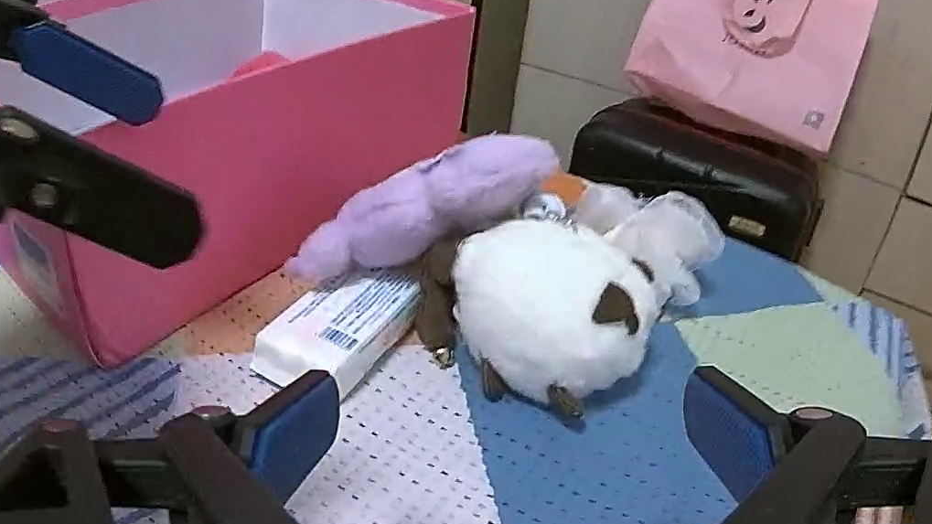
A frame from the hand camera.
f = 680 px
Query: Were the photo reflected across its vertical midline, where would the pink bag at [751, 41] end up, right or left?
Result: left
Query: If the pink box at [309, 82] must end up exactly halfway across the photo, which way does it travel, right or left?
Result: right
